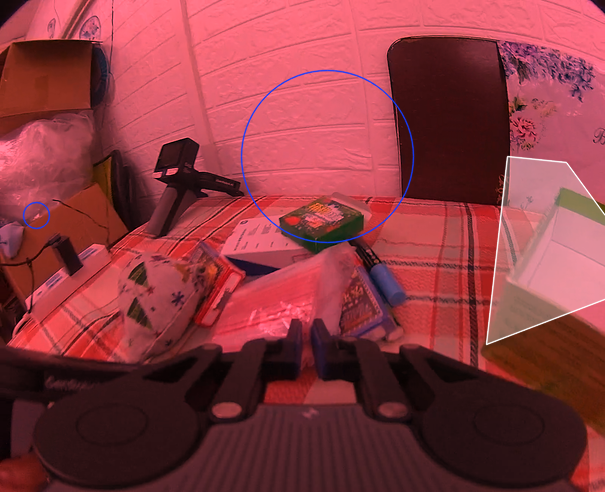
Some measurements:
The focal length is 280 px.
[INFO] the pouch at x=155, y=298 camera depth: 7.9 inches
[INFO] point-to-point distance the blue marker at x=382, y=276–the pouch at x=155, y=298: 7.4 inches
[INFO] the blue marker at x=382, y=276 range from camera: 9.0 inches
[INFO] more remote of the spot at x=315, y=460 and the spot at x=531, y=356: the spot at x=531, y=356
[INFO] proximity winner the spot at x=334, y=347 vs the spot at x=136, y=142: the spot at x=334, y=347
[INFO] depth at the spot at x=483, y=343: 6.5 inches
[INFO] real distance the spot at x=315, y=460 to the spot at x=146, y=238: 19.7 inches
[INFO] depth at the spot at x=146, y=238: 17.3 inches
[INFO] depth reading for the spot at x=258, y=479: 1.4 inches
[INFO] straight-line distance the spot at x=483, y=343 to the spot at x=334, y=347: 5.2 inches
